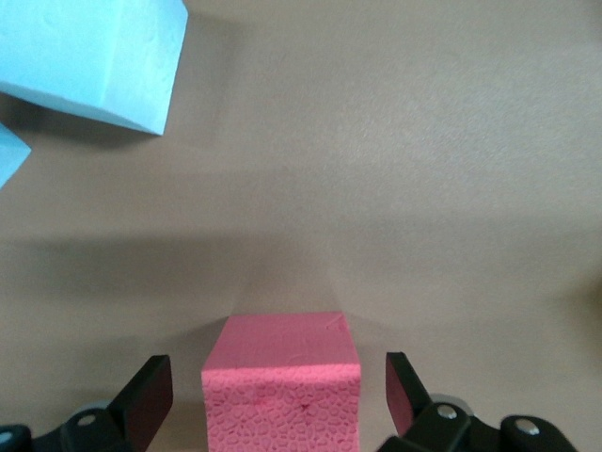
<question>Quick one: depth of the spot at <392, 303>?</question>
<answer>Estimated at 19.0 centimeters.</answer>
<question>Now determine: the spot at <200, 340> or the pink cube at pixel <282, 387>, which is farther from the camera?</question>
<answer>The spot at <200, 340> lies farther out.</answer>
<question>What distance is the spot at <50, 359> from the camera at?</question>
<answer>19.0 centimeters.</answer>
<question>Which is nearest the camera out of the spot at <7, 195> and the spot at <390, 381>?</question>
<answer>I'd say the spot at <390, 381>.</answer>
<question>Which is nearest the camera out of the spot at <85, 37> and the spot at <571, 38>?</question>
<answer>Looks like the spot at <85, 37>.</answer>
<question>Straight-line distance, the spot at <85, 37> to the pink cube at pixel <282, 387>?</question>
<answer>About 13.6 centimeters.</answer>
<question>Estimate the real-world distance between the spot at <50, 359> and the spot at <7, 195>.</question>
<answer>About 8.7 centimeters apart.</answer>
